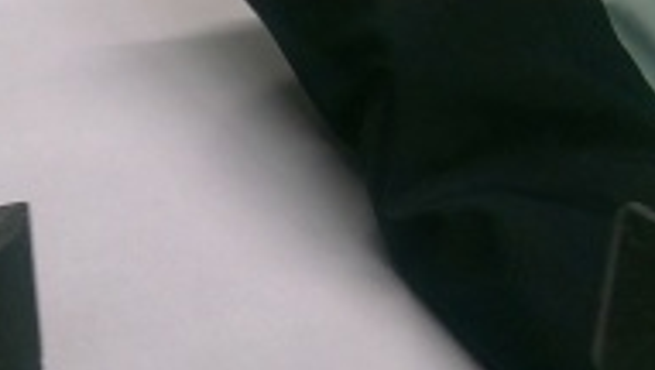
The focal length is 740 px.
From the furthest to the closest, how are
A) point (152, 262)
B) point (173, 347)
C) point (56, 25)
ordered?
point (56, 25), point (152, 262), point (173, 347)

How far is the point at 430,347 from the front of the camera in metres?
0.207

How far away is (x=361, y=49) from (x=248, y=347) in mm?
105

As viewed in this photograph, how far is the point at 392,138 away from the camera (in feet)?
0.776

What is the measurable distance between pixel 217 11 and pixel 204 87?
0.063 metres

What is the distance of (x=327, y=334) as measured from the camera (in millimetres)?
200

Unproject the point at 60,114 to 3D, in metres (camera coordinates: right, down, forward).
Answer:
(-0.089, -0.023, 0.239)

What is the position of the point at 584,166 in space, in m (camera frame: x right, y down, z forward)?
(0.077, -0.005, 0.236)

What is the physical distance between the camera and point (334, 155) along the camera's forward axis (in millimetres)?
266

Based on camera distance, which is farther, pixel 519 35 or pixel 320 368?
pixel 519 35

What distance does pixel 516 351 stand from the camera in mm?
203

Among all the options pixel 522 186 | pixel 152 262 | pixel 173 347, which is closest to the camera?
pixel 173 347

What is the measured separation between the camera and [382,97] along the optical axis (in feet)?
0.784

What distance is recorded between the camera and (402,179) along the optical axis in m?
0.235

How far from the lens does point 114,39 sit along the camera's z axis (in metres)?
0.286

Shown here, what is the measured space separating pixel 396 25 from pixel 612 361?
159 millimetres

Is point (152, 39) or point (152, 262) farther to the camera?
point (152, 39)

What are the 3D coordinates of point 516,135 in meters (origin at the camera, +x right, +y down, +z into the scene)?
(0.057, -0.015, 0.237)

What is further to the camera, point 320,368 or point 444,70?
point 444,70

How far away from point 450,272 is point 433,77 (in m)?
0.062

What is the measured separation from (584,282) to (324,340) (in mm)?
73

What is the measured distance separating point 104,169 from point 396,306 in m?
0.097

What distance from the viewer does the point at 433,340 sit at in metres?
0.210
